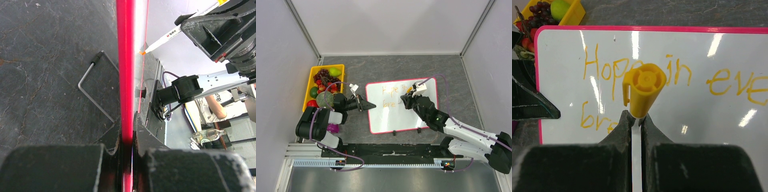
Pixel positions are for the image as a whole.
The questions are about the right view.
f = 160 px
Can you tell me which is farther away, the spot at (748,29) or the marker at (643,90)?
spot at (748,29)

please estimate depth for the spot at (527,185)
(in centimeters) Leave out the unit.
2.9

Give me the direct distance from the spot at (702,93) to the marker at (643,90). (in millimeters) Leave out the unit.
132

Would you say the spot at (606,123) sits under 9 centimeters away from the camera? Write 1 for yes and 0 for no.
0

